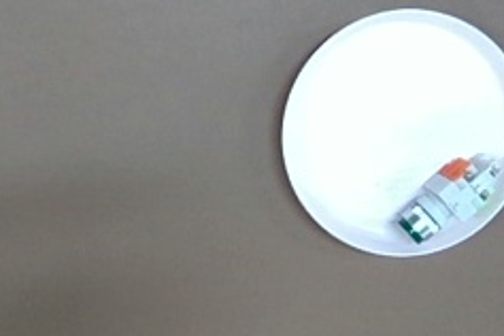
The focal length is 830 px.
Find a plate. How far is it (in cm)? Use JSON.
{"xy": [405, 90], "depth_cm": 61.5}
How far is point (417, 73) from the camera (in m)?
0.612
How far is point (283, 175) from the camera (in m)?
0.630
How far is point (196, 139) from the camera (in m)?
0.627
